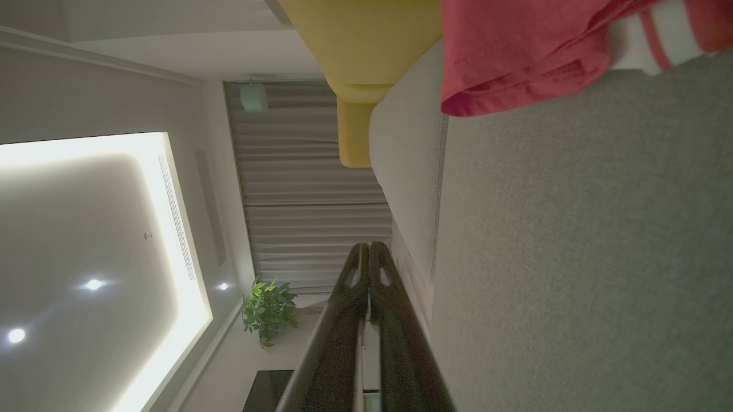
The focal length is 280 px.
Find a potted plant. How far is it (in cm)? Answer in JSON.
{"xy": [268, 305], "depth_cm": 333.1}
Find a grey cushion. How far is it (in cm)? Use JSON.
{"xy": [584, 302], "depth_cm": 15.0}
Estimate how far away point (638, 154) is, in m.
0.121
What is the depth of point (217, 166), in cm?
359.2
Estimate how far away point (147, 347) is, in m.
2.672
